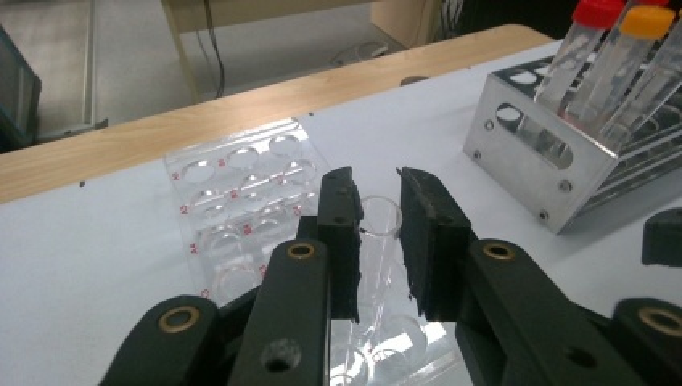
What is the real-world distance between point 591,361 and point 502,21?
4.768 ft

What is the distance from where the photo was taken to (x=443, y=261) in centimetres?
7.9

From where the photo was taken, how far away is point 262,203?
0.169m

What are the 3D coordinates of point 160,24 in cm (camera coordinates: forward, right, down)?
(219.1, -113.5, -106.2)

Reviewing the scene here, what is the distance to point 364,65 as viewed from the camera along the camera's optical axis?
1.462ft

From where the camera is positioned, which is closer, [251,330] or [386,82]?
[251,330]

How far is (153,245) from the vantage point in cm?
23.4

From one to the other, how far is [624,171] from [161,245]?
0.299 m

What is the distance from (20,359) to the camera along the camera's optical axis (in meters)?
0.185

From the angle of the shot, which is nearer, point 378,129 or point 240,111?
point 378,129

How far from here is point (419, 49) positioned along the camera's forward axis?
475mm

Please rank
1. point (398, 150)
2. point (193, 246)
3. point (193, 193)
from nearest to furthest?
point (193, 246)
point (193, 193)
point (398, 150)

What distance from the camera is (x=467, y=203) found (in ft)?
0.855

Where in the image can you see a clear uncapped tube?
(380,230)

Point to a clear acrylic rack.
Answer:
(242, 185)

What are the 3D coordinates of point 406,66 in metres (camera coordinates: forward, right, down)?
(0.443, 0.085, -0.160)

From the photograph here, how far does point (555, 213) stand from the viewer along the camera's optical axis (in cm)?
23.6

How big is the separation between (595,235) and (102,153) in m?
0.418

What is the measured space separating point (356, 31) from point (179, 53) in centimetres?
112.3

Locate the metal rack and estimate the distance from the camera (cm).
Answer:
[547, 161], 22.7 cm
